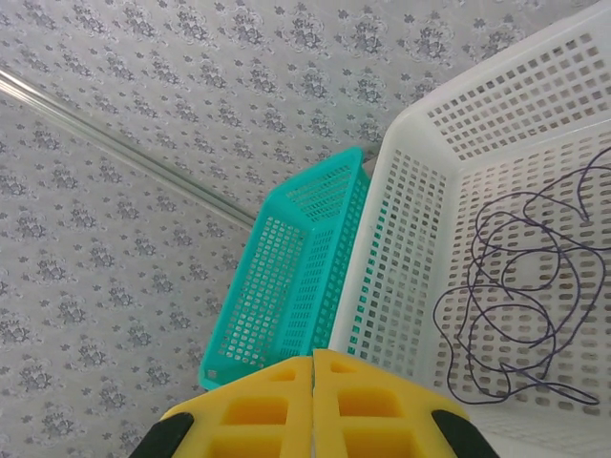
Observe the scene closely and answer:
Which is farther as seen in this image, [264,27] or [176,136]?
[176,136]

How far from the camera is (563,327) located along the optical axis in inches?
11.71

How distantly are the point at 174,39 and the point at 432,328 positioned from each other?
21.86 inches

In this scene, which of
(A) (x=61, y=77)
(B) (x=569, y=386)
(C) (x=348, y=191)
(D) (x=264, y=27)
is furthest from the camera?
(A) (x=61, y=77)

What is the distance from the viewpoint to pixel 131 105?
71.6 cm

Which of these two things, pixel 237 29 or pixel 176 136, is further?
pixel 176 136

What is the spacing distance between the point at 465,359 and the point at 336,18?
44.5 cm

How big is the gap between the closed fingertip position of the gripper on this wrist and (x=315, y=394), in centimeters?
2.4

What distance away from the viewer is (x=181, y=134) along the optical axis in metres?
0.759

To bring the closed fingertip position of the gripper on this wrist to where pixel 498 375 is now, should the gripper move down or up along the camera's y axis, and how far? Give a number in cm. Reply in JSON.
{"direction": "down", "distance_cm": 9.1}

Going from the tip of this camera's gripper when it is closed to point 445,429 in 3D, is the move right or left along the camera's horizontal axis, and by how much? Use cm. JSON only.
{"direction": "right", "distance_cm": 2.1}

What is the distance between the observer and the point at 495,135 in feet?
1.361

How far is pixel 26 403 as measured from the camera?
0.600m

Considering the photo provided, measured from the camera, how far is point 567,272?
31.4 cm

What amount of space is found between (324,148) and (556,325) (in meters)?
0.499

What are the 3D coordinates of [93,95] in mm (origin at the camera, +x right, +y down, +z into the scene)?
(-414, -259, 716)

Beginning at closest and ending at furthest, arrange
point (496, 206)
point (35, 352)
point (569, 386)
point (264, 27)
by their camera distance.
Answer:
point (569, 386) → point (496, 206) → point (264, 27) → point (35, 352)

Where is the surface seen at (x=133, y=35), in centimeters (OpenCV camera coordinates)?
(-27.4, -30.6, 58.3)

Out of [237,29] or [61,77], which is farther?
[61,77]

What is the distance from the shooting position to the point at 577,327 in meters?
0.282

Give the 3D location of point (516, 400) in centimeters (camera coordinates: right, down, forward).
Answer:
(17.0, 13.9, 30.0)

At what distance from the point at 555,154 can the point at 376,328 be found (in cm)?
25.5

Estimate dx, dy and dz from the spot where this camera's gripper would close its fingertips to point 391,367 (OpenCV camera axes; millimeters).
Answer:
(83, 101, 272)

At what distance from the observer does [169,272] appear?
2.659 feet

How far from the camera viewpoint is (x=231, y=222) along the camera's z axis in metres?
0.945

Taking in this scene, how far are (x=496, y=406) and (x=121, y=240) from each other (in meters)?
0.720

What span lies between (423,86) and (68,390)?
2.529 ft
